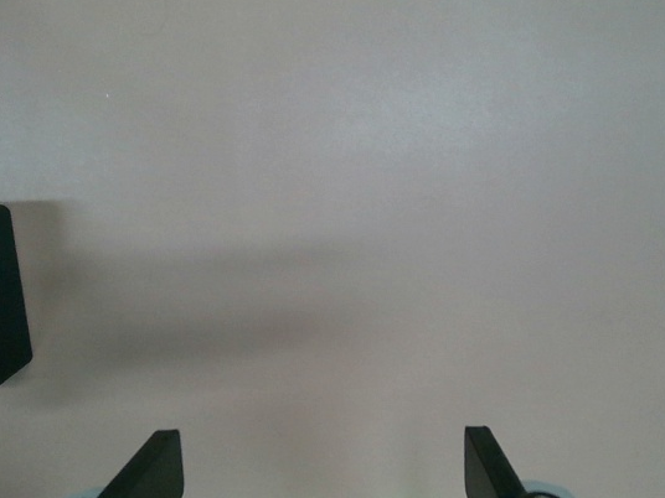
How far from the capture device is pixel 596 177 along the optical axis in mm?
613

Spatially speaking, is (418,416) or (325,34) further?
(418,416)

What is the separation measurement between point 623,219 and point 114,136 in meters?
0.675

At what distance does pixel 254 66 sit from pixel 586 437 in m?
0.688

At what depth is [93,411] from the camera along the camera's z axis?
696 millimetres

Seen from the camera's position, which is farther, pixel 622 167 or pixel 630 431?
pixel 630 431

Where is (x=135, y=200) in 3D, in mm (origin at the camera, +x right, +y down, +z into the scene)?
(-258, -64, 644)

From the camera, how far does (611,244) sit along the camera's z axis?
625mm

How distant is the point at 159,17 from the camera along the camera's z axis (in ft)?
1.991

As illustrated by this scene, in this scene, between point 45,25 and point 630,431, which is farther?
point 630,431

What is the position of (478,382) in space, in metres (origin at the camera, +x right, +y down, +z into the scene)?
(0.206, 0.189, 0.663)

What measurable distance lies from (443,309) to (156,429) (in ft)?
1.461

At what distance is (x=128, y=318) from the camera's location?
2.202ft

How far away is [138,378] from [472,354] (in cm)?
47.1

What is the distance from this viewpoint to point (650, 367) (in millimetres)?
648

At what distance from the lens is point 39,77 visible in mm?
624

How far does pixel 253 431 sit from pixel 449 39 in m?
0.594

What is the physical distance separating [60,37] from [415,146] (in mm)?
463

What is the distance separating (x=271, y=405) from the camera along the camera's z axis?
2.237 feet

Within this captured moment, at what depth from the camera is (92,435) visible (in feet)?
2.303

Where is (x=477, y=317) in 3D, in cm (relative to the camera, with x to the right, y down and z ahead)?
(19.9, 9.5, 64.9)
